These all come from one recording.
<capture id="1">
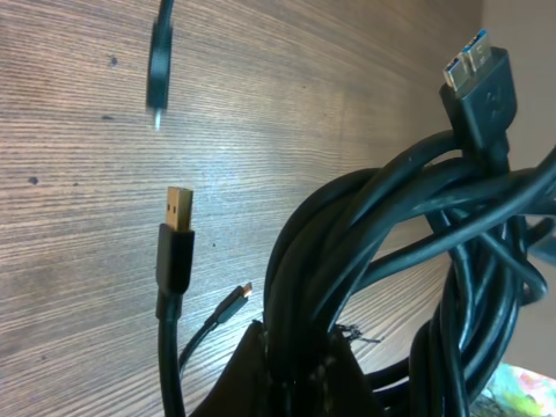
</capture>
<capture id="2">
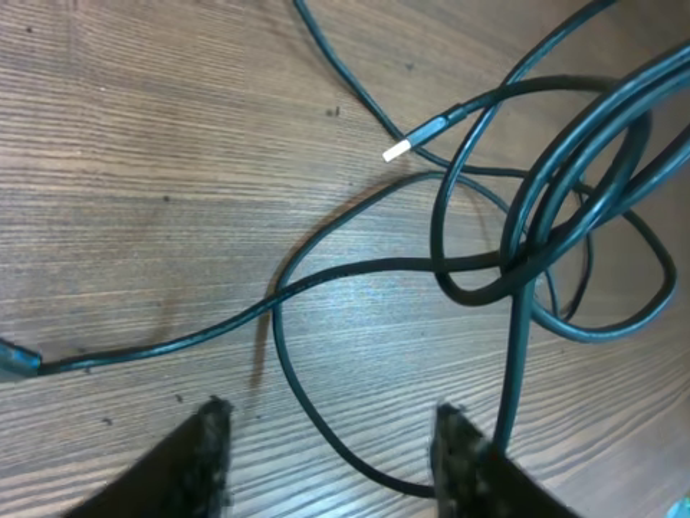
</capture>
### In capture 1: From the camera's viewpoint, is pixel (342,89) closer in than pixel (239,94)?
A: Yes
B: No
B

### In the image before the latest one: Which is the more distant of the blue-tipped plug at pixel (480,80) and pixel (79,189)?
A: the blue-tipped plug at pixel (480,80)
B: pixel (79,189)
B

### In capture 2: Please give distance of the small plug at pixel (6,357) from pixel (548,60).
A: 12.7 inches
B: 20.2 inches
B

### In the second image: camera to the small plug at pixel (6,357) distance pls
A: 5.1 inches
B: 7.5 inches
B

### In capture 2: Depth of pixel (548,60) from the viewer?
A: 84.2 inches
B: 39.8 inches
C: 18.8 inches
C

